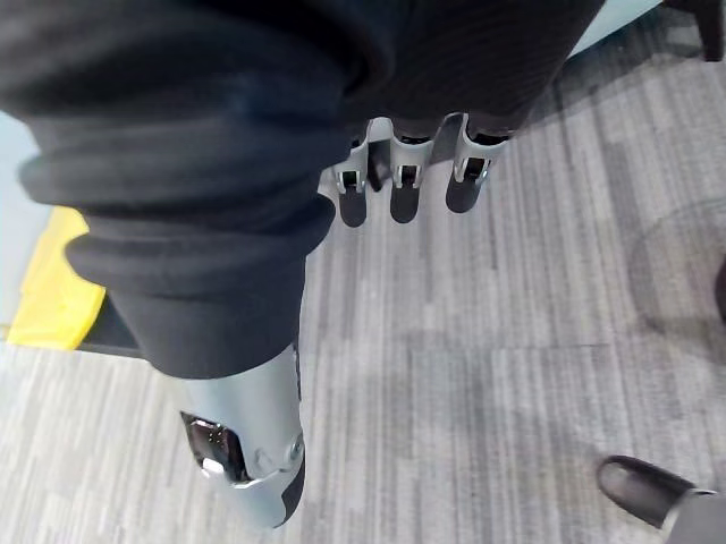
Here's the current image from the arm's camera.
estimated depth of the point at (582, 118) - 639 mm
estimated depth of the point at (660, 410) - 461 mm
estimated depth of the point at (360, 475) - 629 mm
estimated depth of the point at (96, 295) - 539 mm
estimated depth of the point at (528, 348) - 563 mm
estimated depth of the point at (633, 258) - 533 mm
camera-to-point at (178, 503) distance - 841 mm
the point at (582, 118) to the point at (528, 348) dist - 446 mm
